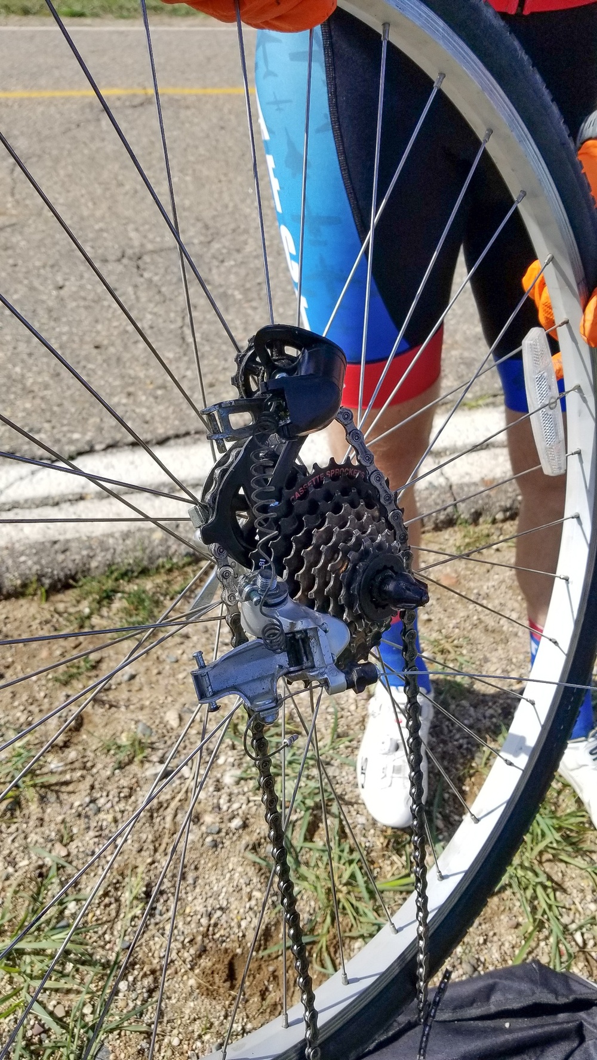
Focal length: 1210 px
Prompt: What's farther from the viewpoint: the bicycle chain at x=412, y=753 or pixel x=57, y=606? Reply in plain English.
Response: Pixel x=57, y=606 is further.

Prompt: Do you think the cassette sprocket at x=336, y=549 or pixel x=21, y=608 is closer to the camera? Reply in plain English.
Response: The cassette sprocket at x=336, y=549, by the look of it.

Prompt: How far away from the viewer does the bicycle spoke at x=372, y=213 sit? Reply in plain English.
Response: That's 782 mm.

